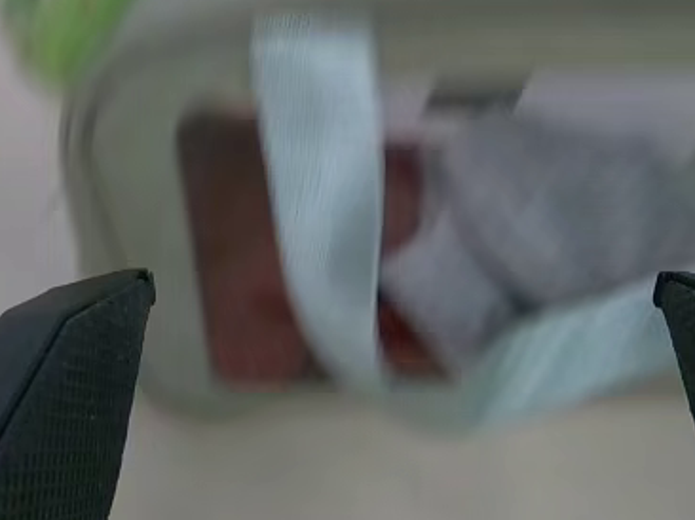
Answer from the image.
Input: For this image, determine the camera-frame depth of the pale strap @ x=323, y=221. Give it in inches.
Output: 6.4in.
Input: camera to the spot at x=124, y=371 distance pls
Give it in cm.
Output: 9.0cm.
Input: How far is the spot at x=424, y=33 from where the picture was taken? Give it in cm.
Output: 15.4cm.
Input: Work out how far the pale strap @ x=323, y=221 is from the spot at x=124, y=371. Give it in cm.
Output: 7.9cm.
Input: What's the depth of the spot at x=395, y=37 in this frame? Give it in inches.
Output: 6.0in.
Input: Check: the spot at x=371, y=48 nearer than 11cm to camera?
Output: Nope.
